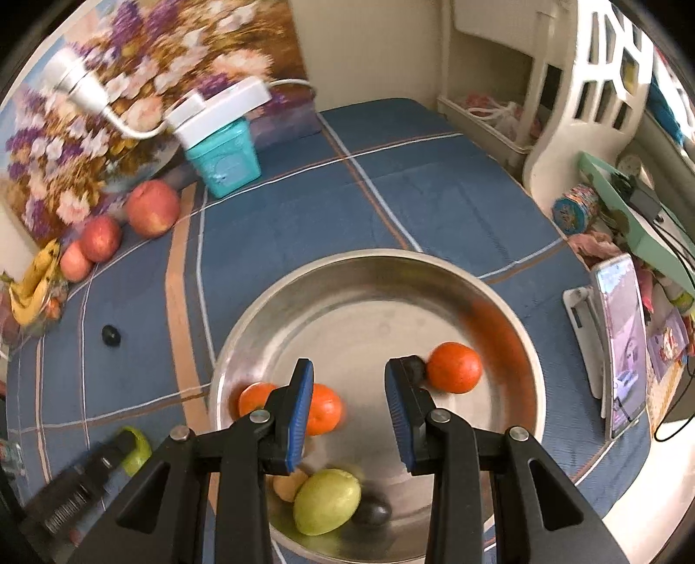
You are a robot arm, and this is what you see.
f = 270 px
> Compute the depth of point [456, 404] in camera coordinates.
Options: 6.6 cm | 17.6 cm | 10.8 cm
17.6 cm
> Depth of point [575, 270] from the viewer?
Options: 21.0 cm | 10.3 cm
21.0 cm
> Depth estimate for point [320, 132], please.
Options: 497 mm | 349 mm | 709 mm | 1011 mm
349 mm
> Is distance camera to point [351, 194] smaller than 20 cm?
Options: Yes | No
No
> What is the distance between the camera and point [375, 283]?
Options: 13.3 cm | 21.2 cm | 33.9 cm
21.2 cm
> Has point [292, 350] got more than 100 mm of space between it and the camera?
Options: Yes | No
Yes
